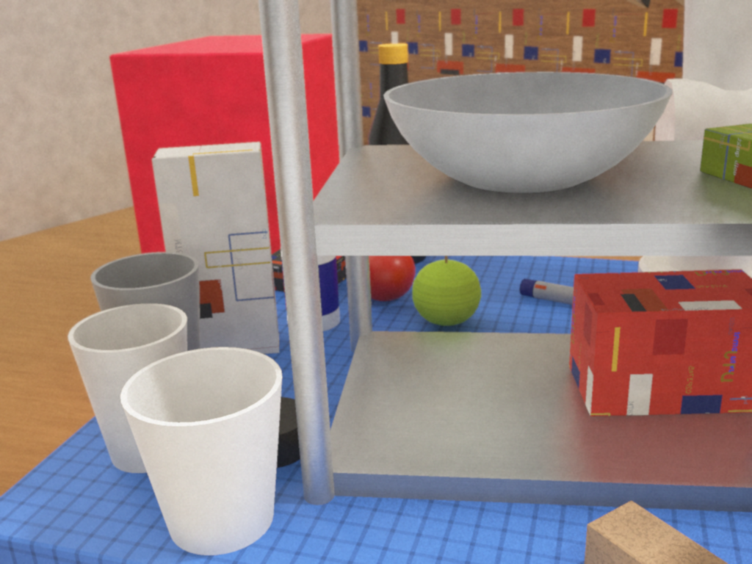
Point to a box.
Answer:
[662, 342]

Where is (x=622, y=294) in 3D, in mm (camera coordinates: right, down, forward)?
(166, 9, 524)

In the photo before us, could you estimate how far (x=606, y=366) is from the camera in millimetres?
512

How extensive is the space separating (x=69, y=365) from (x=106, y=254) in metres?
1.022

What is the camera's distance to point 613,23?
365.1 centimetres

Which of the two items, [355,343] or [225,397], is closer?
[225,397]

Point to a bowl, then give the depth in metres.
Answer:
(526, 138), 0.409 metres

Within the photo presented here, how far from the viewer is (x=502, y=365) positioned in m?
0.599

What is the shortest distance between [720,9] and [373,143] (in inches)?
13.58

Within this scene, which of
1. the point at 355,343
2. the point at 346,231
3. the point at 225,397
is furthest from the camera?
the point at 355,343

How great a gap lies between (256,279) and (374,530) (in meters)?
0.260

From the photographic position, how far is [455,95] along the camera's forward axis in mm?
548

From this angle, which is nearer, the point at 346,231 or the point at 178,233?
the point at 346,231

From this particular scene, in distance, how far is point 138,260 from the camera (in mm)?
603

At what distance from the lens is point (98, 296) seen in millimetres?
553

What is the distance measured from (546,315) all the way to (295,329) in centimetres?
35.1

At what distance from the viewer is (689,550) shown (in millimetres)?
384

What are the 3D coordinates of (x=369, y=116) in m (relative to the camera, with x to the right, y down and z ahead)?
(-0.039, -1.038, 4.885)

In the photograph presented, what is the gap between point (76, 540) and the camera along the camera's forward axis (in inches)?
18.03
